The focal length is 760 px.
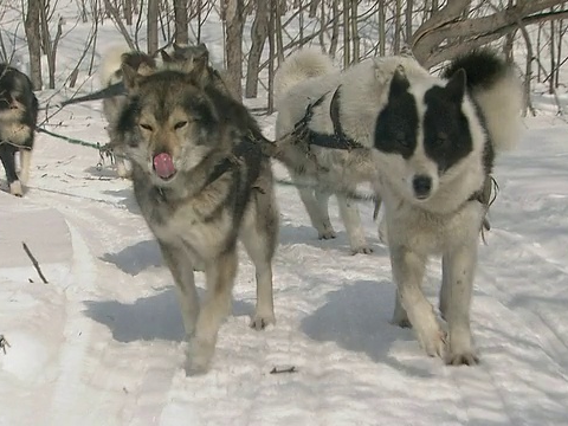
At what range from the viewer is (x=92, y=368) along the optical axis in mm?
3427

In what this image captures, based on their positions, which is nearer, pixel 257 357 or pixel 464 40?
pixel 257 357

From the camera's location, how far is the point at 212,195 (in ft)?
12.3

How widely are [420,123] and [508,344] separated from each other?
122cm

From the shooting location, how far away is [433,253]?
11.9 feet

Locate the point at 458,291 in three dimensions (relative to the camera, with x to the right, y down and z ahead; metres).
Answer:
(0.82, 0.37, 3.60)

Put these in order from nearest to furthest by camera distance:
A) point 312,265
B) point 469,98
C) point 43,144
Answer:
point 469,98 < point 312,265 < point 43,144

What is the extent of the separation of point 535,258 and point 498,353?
3.80ft

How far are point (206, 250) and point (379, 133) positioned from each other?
103 centimetres

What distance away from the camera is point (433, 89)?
336 centimetres

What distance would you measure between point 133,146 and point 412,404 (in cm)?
174

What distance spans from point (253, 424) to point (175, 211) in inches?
45.1

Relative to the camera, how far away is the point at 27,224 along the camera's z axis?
8.64 ft

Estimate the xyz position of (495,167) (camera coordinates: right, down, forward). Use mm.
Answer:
(847, -183, 3070)

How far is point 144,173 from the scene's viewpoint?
383 cm

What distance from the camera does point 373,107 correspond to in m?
5.20

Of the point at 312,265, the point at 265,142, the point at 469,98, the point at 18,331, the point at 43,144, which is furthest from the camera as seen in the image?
the point at 43,144

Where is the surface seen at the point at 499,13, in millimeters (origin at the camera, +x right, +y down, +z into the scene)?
(1340, -1238, 4749)

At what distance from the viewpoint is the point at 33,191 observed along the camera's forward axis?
28.0ft

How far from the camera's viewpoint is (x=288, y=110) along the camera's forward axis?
6688 mm

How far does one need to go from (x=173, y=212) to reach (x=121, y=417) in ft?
3.46

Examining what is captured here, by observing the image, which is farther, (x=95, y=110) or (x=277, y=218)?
(x=95, y=110)

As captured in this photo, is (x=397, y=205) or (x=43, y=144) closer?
(x=397, y=205)
